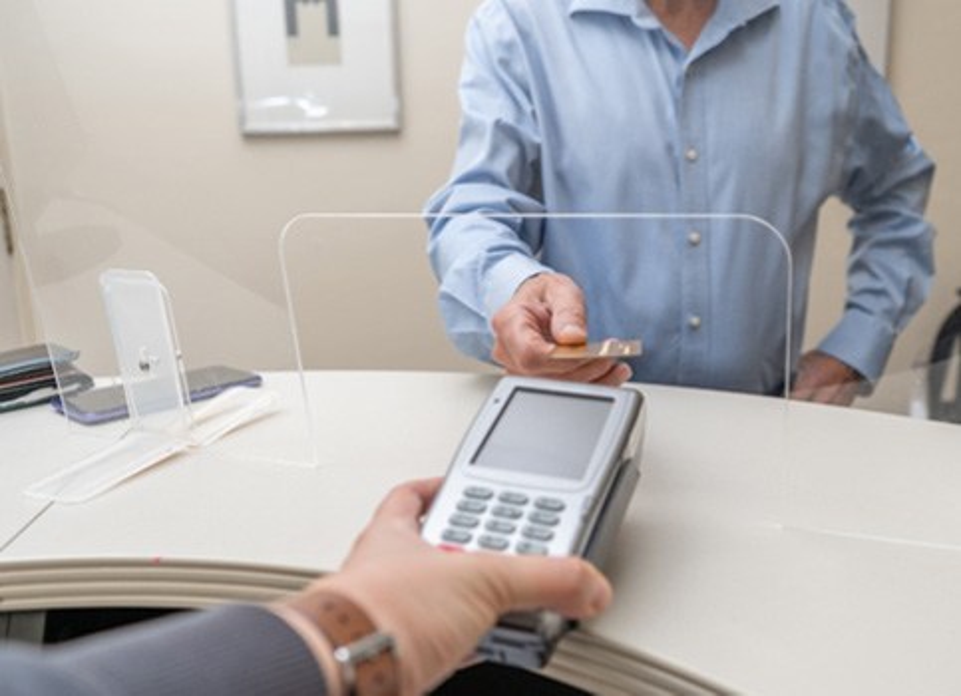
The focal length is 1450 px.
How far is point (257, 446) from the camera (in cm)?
176.1
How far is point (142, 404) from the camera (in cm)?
181.6
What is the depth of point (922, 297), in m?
1.881
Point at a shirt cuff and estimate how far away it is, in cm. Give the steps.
Position in the image: (860, 345)
Opposite edges: (832, 329), (886, 358)
Span in pixels = √((886 − 832)² + (358 − 329)²) = 61 px
True span ≈ 8.0 cm
Distance from the camera = focal length × true span / span in pixels = 1450 × 8.0 / 61 = 190.2 cm
